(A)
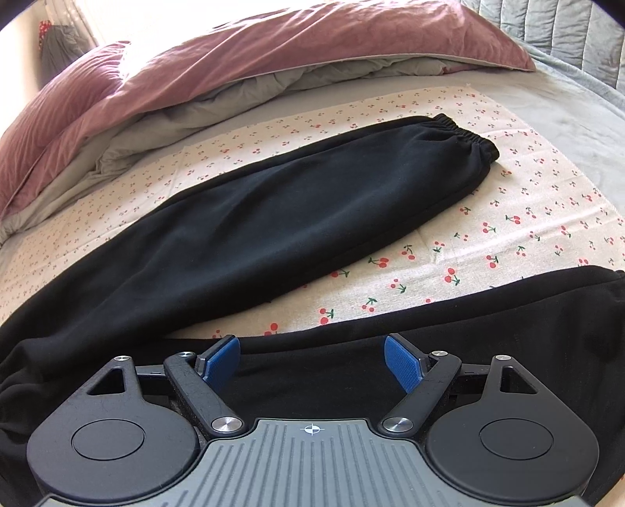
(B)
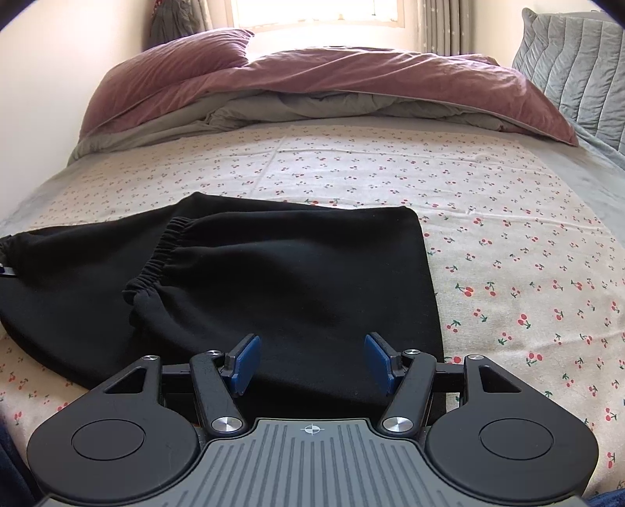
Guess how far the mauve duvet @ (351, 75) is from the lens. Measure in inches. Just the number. 24.1
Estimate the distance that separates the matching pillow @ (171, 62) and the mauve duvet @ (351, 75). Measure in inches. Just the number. 21.3
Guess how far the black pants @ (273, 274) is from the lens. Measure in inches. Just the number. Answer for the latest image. 9.5
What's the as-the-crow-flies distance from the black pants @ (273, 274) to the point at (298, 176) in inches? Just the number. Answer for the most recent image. 9.0
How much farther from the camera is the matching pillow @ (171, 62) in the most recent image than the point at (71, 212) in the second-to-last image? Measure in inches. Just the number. 6.6
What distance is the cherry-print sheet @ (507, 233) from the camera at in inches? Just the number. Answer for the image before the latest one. 9.2
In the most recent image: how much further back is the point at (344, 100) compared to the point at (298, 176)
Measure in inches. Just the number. 9.0
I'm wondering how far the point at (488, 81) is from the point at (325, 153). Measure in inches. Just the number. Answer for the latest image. 23.0
